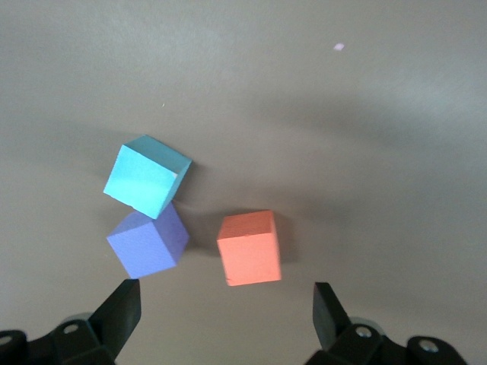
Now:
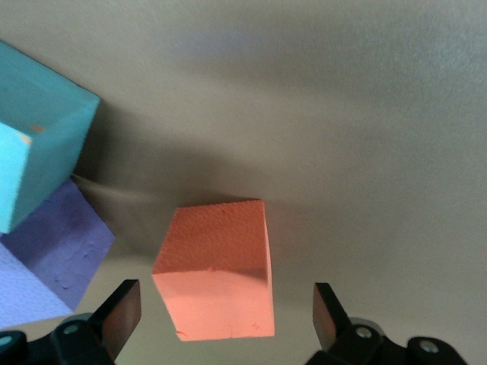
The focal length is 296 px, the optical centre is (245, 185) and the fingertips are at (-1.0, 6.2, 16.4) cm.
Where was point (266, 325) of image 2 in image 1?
[274, 271]
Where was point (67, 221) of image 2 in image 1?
[171, 222]
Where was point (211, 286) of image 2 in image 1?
[246, 245]
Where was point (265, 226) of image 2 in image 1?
[272, 220]
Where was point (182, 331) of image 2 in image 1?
[230, 278]
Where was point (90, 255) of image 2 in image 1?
[180, 241]
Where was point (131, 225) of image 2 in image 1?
[198, 229]
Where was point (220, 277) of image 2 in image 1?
[251, 240]
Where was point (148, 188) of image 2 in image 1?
[210, 206]
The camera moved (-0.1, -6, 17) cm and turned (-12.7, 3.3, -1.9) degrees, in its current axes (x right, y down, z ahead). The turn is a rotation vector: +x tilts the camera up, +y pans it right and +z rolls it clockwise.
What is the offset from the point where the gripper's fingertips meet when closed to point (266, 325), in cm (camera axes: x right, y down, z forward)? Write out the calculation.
Same point in image 1: (274, 271)
Lens distortion: small
Without the rotation = (274, 271) rotated by (12.7, -3.3, 1.9) degrees = (254, 204)
Parallax in y = 204 − 325 = -121 px
Pixels from centre = 204 − 185 = 19 px
Depth = (focal length × move down − pixels from centre × move ahead) ÷ parallax = (296 × (-6) − 19 × 17) ÷ (-121) = (-1776 − 323) ÷ (-121) = -2099 ÷ (-121) = 17.3 cm
Right of the camera = (x − centre x) × depth ÷ focal length = (266 − 245) × 17.3 ÷ 296 = 1.2 cm
Down from the camera = (y − centre y) × depth ÷ focal length = (325 − 185) × 17.3 ÷ 296 = 8.2 cm
From the fingertips = (right, down, depth) − fingertips = (1.2, 8.2, 17.3) − (-1.0, 6.2, 16.4) = (2.2, 2.0, 0.9) cm
Is that point where the fingertips would close? no
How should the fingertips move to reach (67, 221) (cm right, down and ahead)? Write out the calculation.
Same point in image 1: (171, 222)
Lens distortion: small
Without the rotation = (171, 222) rotated by (12.7, -3.3, 1.9) degrees = (153, 153)
Parallax in x = 153 − 67 = 86 px
Pixels from centre = 153 − 245 = -92 px
Depth = (focal length × move right − pixels from centre × move ahead) ÷ parallax = (296 × (-0.1) − (-92) × 17) ÷ 86 = (-29.6 − (-1564)) ÷ 86 = 1534.4 ÷ 86 = 17.8 cm
Right of the camera ≈ -10.9 cm
Down from the camera ≈ 2.2 cm
From the fingertips = (right, down, depth) − fingertips = (-10.9, 2.2, 17.8) − (-1.0, 6.2, 16.4) = (-9.9, -4.0, 1.4) cm
Is that point where the fingertips would close? no
